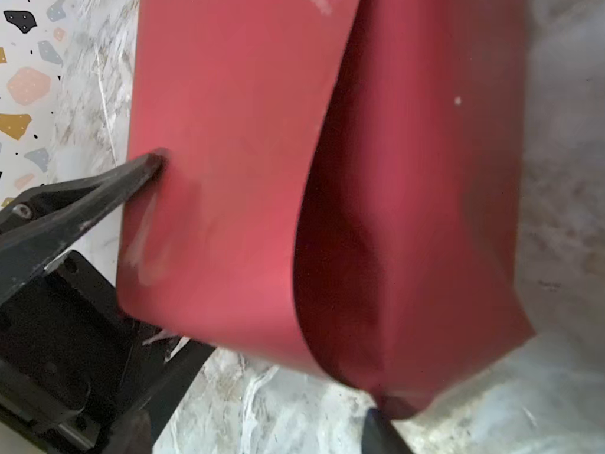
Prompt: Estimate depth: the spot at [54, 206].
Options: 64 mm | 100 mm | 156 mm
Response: 156 mm

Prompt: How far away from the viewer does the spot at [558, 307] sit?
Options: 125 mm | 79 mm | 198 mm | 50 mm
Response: 125 mm

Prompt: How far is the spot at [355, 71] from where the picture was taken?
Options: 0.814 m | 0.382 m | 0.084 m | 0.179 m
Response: 0.084 m

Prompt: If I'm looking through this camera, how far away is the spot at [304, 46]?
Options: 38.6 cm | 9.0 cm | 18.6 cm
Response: 9.0 cm

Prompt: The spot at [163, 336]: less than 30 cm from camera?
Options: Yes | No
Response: Yes

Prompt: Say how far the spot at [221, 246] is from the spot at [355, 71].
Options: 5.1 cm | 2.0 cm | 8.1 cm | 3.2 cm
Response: 5.1 cm

